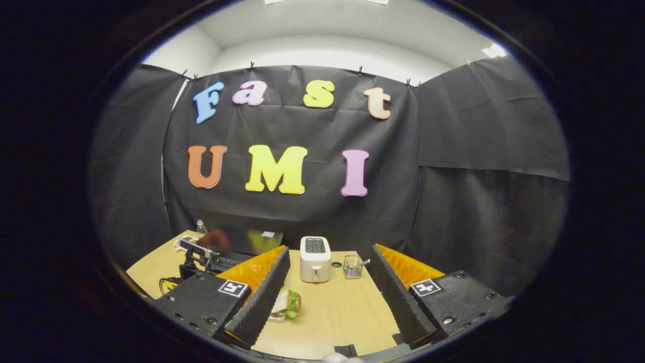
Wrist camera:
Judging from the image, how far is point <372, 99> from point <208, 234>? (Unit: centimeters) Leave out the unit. 124.8
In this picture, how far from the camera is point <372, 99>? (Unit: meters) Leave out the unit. 0.894
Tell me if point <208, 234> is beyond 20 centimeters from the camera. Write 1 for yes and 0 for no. 1
